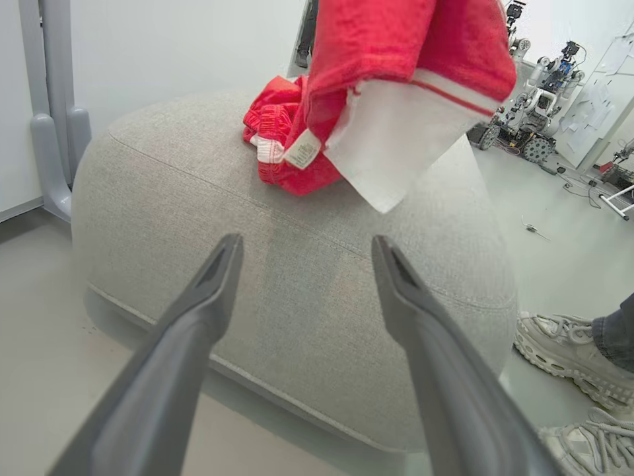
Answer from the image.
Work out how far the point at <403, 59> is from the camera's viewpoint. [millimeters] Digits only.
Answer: 168
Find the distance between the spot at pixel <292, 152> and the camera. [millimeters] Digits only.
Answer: 261
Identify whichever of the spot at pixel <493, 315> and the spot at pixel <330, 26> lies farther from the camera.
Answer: spot at pixel <493, 315>
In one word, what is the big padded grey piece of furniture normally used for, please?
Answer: Sitting
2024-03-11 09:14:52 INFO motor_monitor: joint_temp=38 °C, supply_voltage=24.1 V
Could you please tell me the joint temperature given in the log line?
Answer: 38 °C
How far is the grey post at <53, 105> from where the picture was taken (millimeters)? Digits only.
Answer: 513
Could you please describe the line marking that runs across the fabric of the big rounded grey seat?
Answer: A stitched seam
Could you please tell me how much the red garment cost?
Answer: The photo can't show its price.
